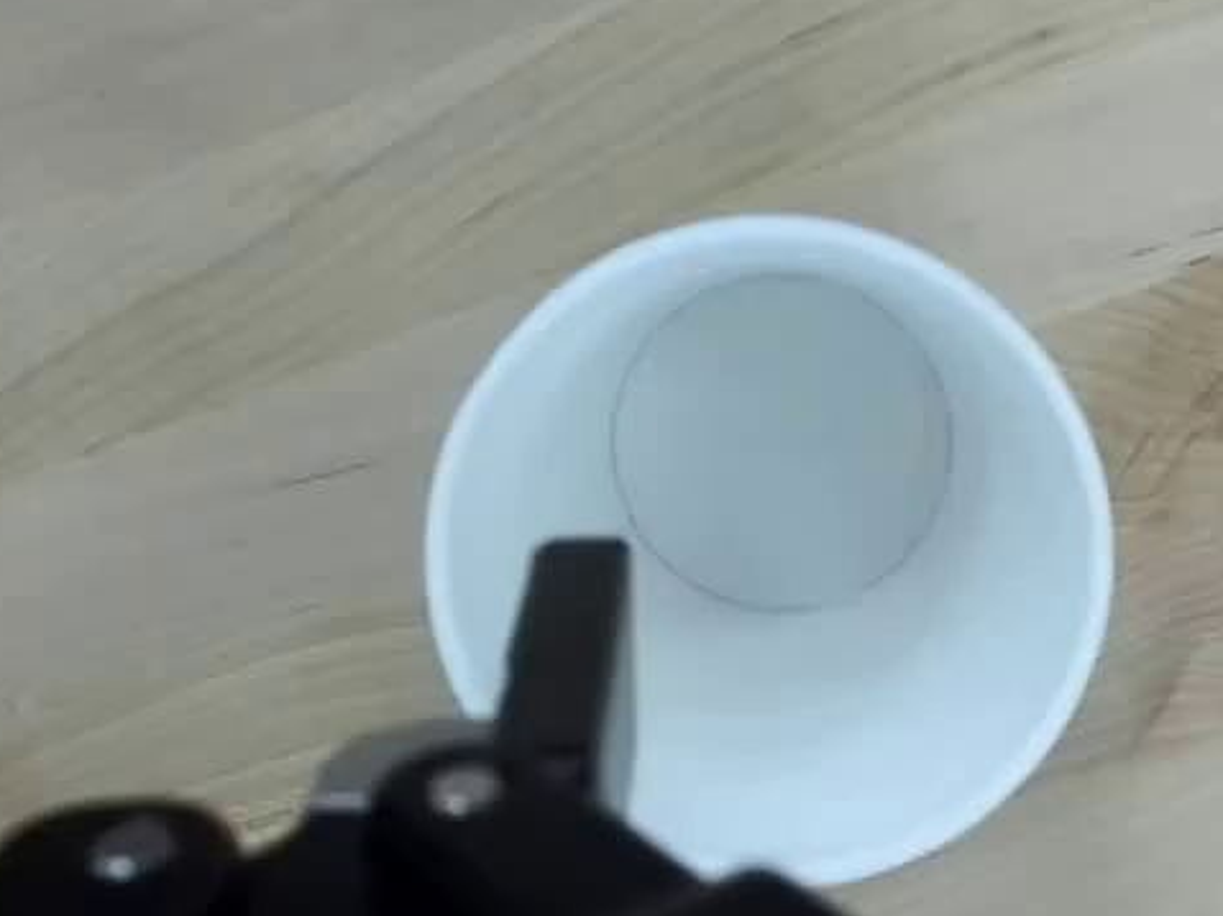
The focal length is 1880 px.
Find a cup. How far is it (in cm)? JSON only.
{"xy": [773, 408], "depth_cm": 34.0}
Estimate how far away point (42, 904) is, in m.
0.103
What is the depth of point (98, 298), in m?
0.345
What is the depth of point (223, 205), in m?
0.343
